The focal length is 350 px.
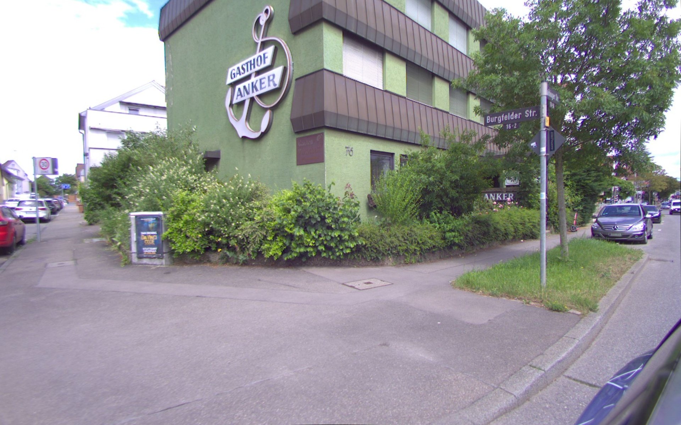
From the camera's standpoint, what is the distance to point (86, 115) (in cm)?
2388

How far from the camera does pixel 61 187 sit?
3580 cm

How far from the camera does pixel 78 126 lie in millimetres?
30151

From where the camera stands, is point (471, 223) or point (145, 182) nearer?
point (145, 182)

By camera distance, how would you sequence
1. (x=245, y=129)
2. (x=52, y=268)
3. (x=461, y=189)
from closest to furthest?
1. (x=52, y=268)
2. (x=461, y=189)
3. (x=245, y=129)

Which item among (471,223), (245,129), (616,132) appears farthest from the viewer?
(245,129)

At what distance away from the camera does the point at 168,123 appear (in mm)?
17394

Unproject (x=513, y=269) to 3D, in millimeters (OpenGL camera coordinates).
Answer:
(3576, -1183, -7086)

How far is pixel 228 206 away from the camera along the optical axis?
23.7 feet

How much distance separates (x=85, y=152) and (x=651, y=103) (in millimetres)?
29740

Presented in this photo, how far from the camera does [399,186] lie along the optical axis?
8952mm

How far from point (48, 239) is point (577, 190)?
27.7 meters

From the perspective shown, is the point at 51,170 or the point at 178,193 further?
the point at 51,170

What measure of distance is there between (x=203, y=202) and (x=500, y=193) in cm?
1434

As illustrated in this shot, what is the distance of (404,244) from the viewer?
8059 millimetres

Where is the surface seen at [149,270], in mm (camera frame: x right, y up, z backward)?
(-3781, -1218, -7140)

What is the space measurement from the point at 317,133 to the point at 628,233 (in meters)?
13.0

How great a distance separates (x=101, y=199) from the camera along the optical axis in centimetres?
1261

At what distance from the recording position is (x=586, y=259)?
25.4 ft

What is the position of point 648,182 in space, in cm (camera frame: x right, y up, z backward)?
(3416, 278, -3845)

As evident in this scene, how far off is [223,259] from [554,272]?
6.72 metres

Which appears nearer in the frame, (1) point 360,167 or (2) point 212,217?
(2) point 212,217

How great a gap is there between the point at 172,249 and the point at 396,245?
16.4 feet
